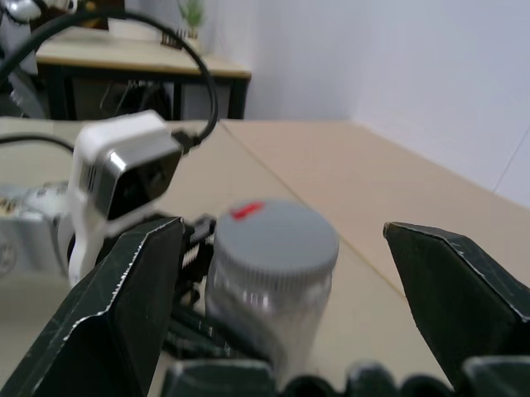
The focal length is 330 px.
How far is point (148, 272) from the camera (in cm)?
7.2
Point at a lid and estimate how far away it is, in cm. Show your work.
Location: (275, 244)
Opposite edges: (214, 245), (338, 245)
Apparent span = 338 − 214 = 124 px
True span ≈ 4.9 cm
Depth = focal length × true span ÷ apparent span = 330 × 4.9 ÷ 124 = 13.0 cm
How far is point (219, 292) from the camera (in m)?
0.136
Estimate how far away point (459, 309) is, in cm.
7.0
